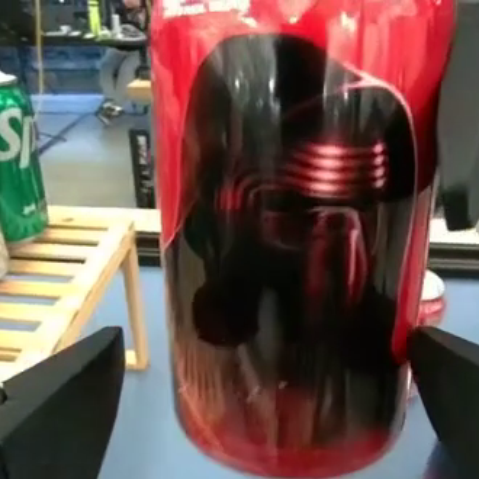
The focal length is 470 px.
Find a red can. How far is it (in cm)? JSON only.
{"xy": [296, 82], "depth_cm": 8.1}
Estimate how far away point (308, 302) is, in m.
0.095
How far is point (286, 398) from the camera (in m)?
0.103
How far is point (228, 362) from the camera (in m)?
0.103
